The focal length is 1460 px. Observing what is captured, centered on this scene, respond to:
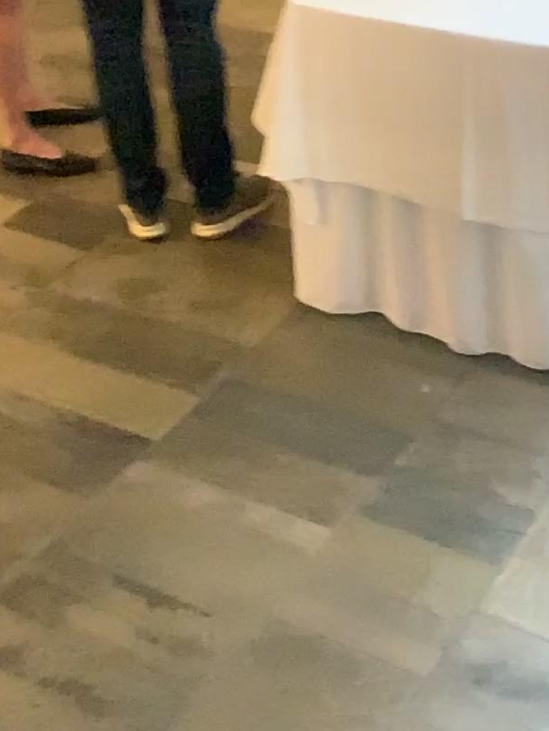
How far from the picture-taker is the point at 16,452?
2.96 m

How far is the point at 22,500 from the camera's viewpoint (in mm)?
2838

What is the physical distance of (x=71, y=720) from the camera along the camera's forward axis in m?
2.39

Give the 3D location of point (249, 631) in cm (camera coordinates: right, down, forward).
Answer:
(-4, 44, 251)

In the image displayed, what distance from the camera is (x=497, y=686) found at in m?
2.36

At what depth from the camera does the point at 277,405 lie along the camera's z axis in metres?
2.99

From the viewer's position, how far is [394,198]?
291cm

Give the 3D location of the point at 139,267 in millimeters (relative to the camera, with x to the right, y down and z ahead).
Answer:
(-320, -234, 3476)

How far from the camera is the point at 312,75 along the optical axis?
2.83 m

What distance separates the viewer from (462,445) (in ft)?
9.30

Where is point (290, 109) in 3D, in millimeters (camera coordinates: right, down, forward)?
(33, -511, 2887)

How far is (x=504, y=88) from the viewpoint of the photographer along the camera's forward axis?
103 inches
